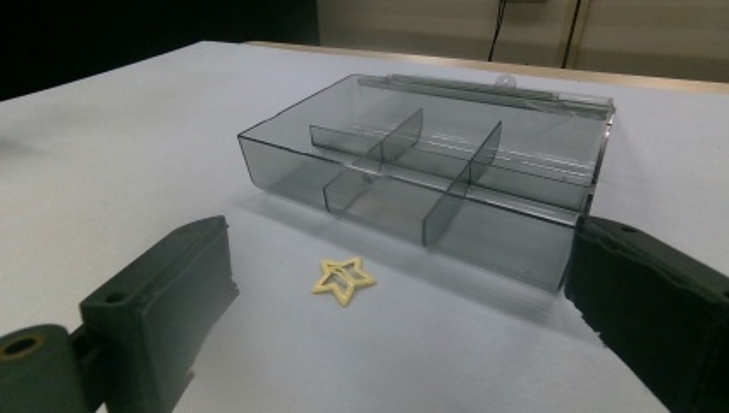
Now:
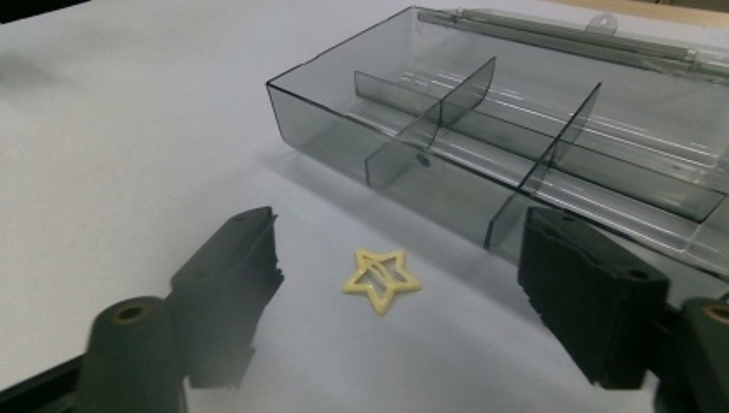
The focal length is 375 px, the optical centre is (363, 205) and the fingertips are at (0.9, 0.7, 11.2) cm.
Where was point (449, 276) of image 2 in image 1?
[398, 271]
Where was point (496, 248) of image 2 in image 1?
[434, 245]
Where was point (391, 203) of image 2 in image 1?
[348, 225]
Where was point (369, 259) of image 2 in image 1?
[332, 266]
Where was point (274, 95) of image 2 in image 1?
[244, 144]
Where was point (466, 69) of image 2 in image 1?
[401, 120]
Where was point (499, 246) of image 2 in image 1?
[437, 243]
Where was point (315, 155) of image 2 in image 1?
[282, 193]
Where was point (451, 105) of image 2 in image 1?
[391, 145]
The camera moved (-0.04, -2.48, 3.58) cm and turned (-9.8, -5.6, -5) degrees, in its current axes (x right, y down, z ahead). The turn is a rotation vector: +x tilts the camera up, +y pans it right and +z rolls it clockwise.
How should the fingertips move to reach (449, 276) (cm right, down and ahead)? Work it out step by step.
Match in image 1: (398, 271)
Lens distortion: small
Corrected for the turn = (398, 271) rotated by (9.8, 5.6, 5) degrees = (431, 211)
Parallax in y = 211 − 276 = -65 px
Pixels from centre = 211 − 205 = 6 px
Depth = (focal length × move down − pixels from centre × move ahead) ÷ parallax = (375 × (-2.48) − 6 × 3.58) ÷ (-65) = (-930 − 21.48) ÷ (-65) = -951.48 ÷ (-65) = 14.6 cm
Right of the camera = (x − centre x) × depth ÷ focal length = (449 − 363) × 14.6 ÷ 375 = 3.3 cm
Down from the camera = (y − centre y) × depth ÷ focal length = (276 − 205) × 14.6 ÷ 375 = 2.8 cm
Offset = (right, down, depth) − fingertips = (3.3, 2.8, 14.6) − (0.9, 0.7, 11.2) = (2.4, 2.1, 3.4) cm
Between the fingers? no
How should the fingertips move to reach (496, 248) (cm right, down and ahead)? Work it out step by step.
Match in image 1: (434, 245)
Lens distortion: small
Corrected for the turn = (434, 245) rotated by (9.8, 5.6, 5) degrees = (471, 189)
Parallax in y = 189 − 248 = -59 px
Pixels from centre = 189 − 205 = -16 px
Depth = (focal length × move down − pixels from centre × move ahead) ÷ parallax = (375 × (-2.48) − (-16) × 3.58) ÷ (-59) = (-930 − (-57.28)) ÷ (-59) = -872.72 ÷ (-59) = 14.8 cm
Right of the camera = (x − centre x) × depth ÷ focal length = (496 − 363) × 14.8 ÷ 375 = 5.2 cm
Down from the camera = (y − centre y) × depth ÷ focal length = (248 − 205) × 14.8 ÷ 375 = 1.7 cm
Offset = (right, down, depth) − fingertips = (5.2, 1.7, 14.8) − (0.9, 0.7, 11.2) = (4.3, 1.0, 3.6) cm
Between the fingers? no
